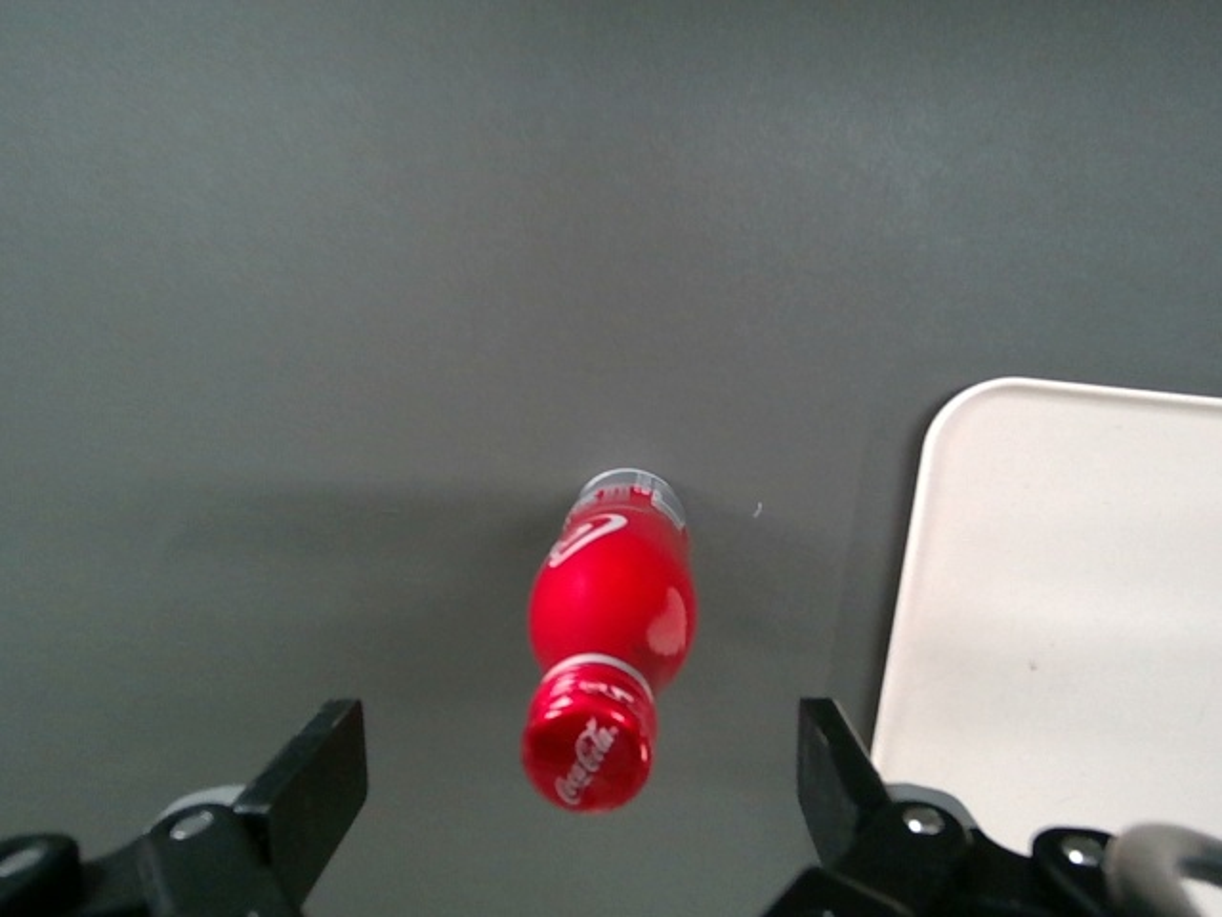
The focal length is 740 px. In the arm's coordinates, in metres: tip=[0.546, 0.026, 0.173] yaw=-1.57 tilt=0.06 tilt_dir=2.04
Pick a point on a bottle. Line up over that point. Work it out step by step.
Bottle: at (613, 597)
Going straight down, the gripper lands at: (573, 712)
Error right in the picture ≈ 0.006 m
Error up in the picture ≈ 0.009 m
Picture right, in the arm's axes = (cos(yaw), sin(yaw)) = (cos(-1.57), sin(-1.57)) = (0.001, -1.000)
Picture up, in the arm's axes = (-sin(yaw), cos(yaw)) = (1.000, 0.001)
Move = error right × picture right + error up × picture up = 0.006 × (0.001, -1.000) + 0.009 × (1.000, 0.001) = (0.009, -0.006) m
Target = tip + move = (0.546, 0.026) + (0.009, -0.006) = (0.555, 0.020) m
Length of the move = √(0.009² + (-0.006)²) = 0.011 m
Already lined up (within 0.02 m)? 0.011 < 0.02, so yes
